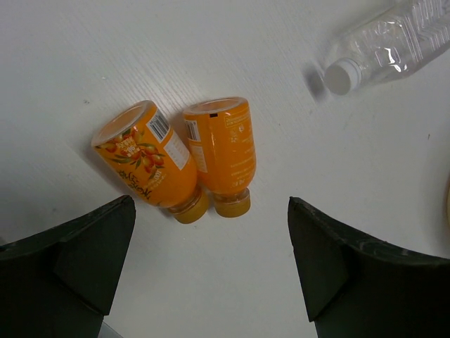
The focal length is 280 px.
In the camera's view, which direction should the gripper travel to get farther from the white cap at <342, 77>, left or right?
left

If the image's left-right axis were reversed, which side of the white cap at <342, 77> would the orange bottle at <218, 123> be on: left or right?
right

